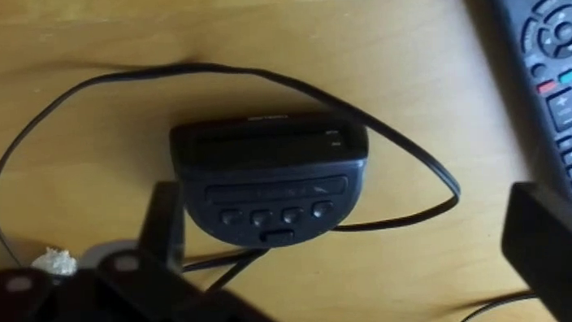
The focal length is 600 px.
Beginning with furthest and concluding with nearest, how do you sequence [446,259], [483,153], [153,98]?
[446,259] > [483,153] > [153,98]

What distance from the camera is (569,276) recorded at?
13.9cm

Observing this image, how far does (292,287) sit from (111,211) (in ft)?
0.400

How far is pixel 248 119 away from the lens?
0.301 m

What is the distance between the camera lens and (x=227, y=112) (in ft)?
1.006

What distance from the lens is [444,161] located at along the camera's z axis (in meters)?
0.346

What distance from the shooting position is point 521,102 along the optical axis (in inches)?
13.18

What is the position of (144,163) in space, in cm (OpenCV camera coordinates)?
(-7.6, 0.2, 31.3)

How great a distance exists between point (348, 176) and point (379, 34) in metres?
0.072

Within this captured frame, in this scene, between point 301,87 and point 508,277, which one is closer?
point 301,87

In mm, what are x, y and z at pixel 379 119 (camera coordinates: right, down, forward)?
(49, -23, 324)

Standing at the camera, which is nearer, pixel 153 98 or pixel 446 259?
pixel 153 98

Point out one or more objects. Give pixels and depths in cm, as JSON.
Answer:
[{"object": "black adapter", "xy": [271, 174], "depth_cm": 28.4}]

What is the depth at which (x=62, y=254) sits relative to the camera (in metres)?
0.324

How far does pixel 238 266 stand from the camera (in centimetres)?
35.1

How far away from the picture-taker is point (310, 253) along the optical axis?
363 millimetres

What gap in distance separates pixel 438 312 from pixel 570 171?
128mm

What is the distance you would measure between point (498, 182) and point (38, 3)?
0.881 feet
